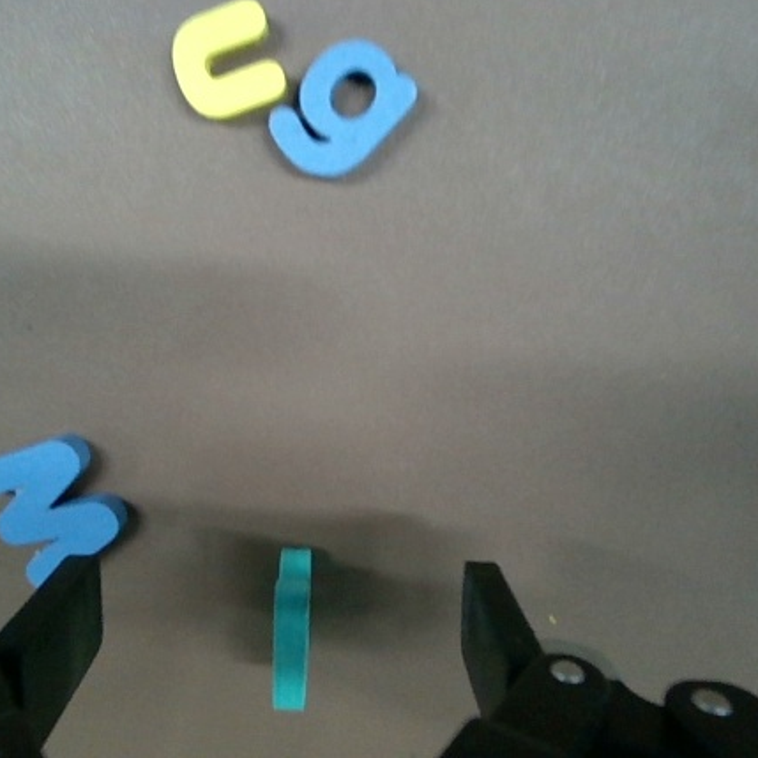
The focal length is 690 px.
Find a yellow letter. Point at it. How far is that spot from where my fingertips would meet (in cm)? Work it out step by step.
Where the fingertips would meet: pixel (282, 600), depth ≈ 16.4 cm
Yellow letter: pixel (235, 25), depth ≈ 15.6 cm
Forward = object depth - fingertip depth = 15.6 - 16.4 = -0.8 cm
Right of the fingertips ≈ -1.0 cm
Down from the fingertips ≈ -13.5 cm
Distance = sqrt(forward^2 + right^2 + down^2) = sqrt((-0.8)^2 + (-1.0)^2 + (-13.5)^2) = 13.6 cm
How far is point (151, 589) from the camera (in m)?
0.187
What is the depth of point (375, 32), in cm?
16.1
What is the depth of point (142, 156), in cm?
16.9
